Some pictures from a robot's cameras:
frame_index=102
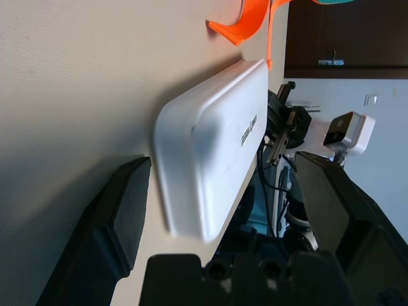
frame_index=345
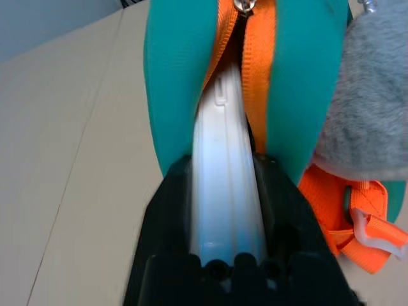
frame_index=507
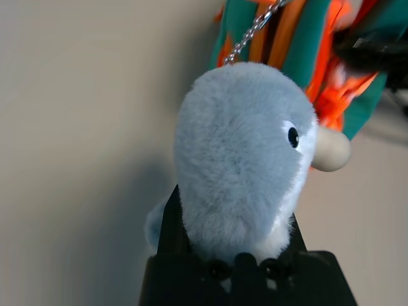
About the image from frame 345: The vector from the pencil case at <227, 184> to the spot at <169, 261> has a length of 39 mm.
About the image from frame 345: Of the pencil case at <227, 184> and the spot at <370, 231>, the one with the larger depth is the spot at <370, 231>.
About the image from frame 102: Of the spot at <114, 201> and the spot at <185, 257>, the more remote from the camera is the spot at <114, 201>.
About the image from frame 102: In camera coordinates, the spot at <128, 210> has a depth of 92 mm.
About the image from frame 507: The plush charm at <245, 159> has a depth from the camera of 68 mm.
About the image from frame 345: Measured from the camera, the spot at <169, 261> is 63 mm away.
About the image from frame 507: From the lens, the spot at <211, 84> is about 78 mm away.
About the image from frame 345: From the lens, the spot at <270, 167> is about 98 mm away.
